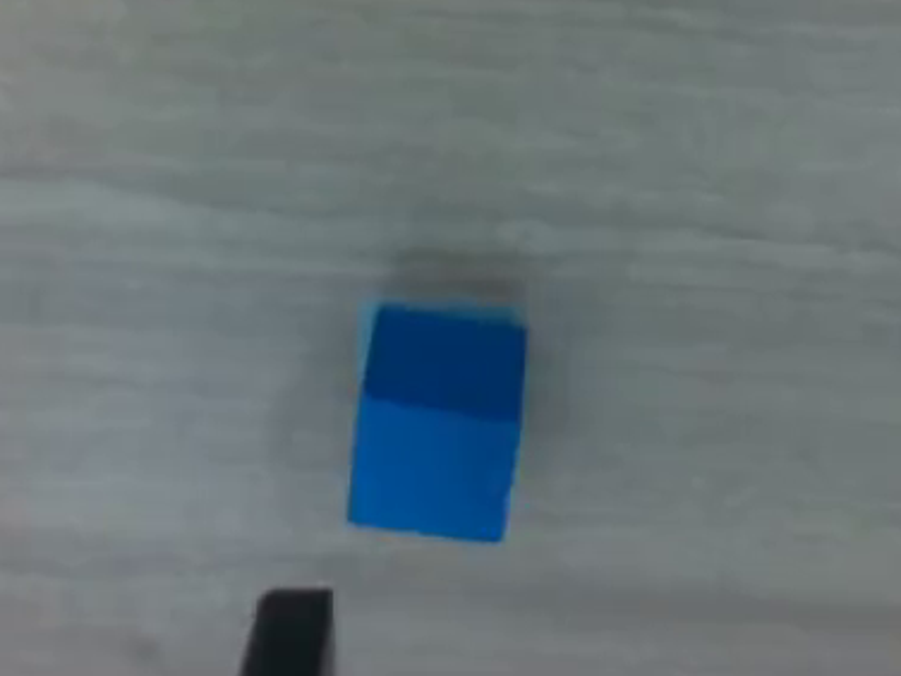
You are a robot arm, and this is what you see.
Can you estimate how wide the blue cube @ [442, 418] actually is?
approx. 2.5 cm
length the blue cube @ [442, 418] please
approx. 3.7 cm
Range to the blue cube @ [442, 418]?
approx. 22.3 cm
